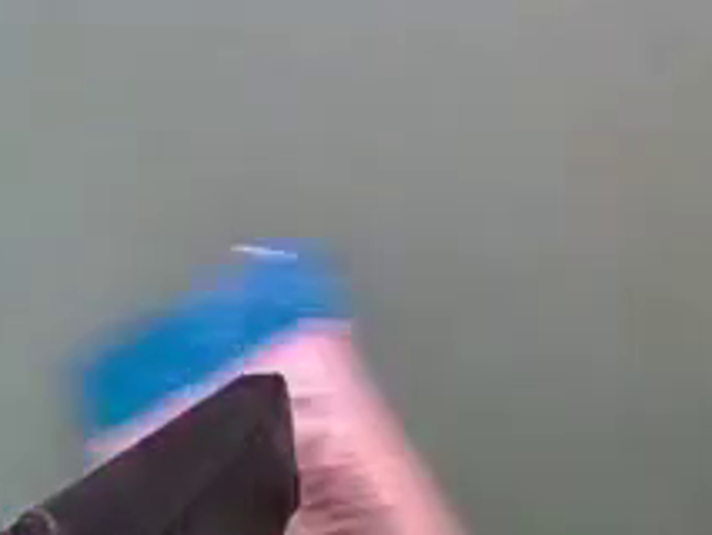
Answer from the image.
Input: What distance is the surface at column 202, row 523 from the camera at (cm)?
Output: 7.9 cm, roughly.
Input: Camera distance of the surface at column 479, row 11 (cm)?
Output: Approximately 15.5 cm.
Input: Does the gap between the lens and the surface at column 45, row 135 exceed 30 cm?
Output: no
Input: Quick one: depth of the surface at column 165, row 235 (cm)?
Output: That's 14.6 cm.
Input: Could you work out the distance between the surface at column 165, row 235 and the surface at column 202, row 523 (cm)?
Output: Straight line: 7.3 cm.
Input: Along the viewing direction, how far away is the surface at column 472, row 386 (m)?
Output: I'd estimate 0.144 m.
